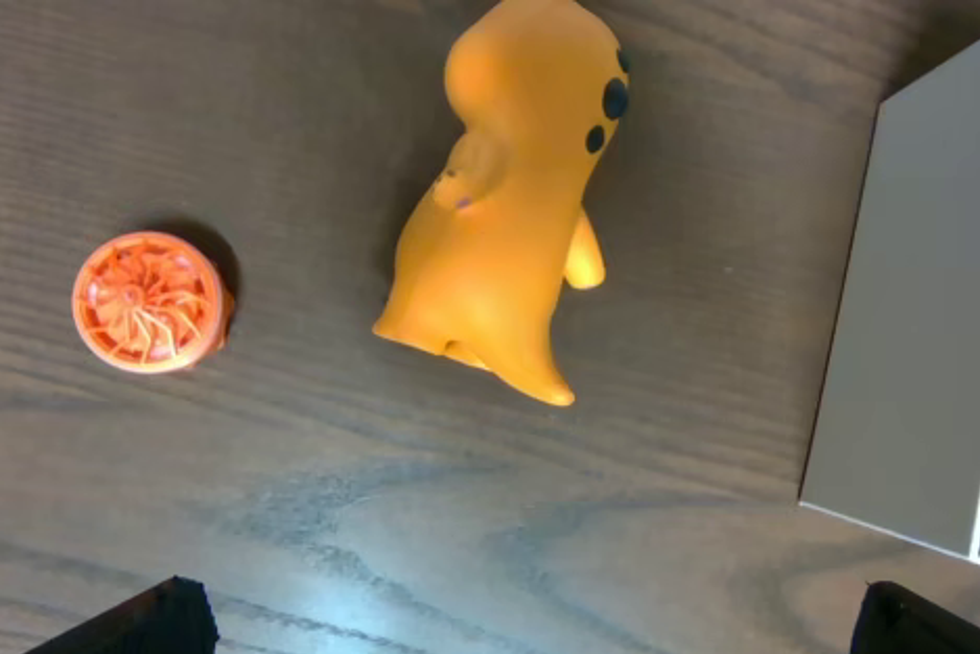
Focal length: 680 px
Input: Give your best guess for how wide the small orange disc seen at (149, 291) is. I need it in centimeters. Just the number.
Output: 5.2
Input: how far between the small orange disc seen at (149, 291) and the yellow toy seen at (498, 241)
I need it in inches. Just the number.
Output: 5.2
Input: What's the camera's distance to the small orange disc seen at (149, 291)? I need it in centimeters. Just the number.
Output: 24.5
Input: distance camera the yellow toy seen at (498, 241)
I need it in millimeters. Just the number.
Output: 219
